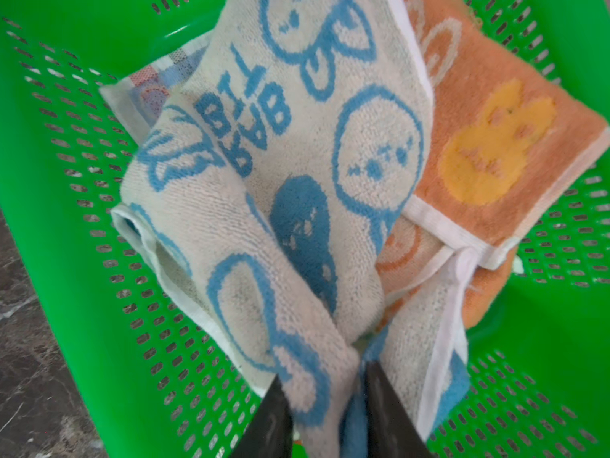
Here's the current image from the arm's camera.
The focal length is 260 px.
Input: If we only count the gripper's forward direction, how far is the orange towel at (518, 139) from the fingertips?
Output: about 69 mm
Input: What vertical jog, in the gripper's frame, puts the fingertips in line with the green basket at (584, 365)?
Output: 49 mm down
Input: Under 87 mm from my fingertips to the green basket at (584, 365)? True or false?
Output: false
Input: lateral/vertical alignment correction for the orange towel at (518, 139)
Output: 95 mm right and 68 mm up
